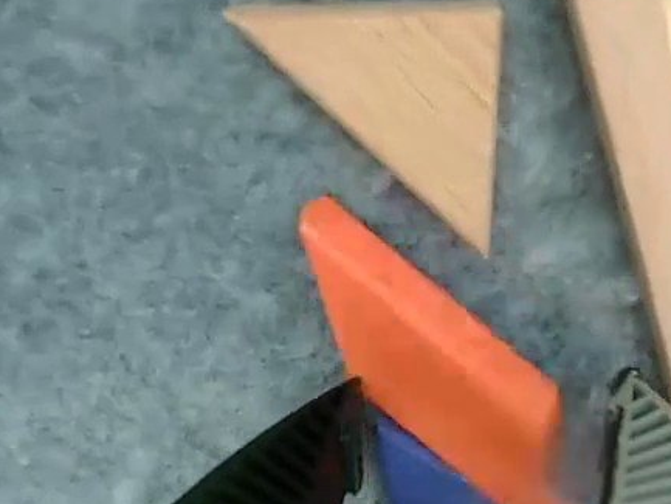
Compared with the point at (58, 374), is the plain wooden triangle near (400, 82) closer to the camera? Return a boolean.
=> true
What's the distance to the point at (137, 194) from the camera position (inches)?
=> 4.3 in
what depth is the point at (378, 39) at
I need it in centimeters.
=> 8.9 cm
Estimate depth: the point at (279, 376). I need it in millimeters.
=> 123 mm
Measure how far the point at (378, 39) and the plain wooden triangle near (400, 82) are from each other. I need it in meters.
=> 0.006 m
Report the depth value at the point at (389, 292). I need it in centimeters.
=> 10.4 cm
